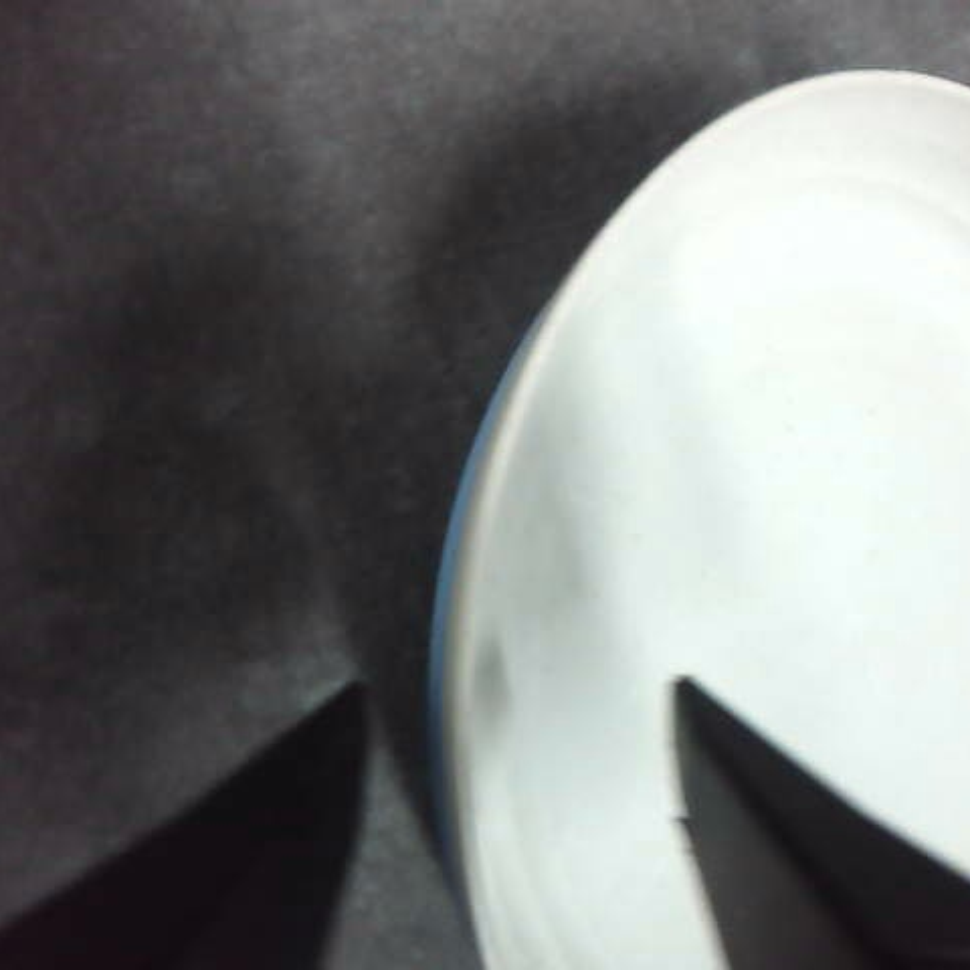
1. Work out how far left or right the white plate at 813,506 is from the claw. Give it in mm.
right by 58 mm
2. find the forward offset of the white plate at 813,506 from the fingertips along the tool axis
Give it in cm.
approximately 6.9 cm
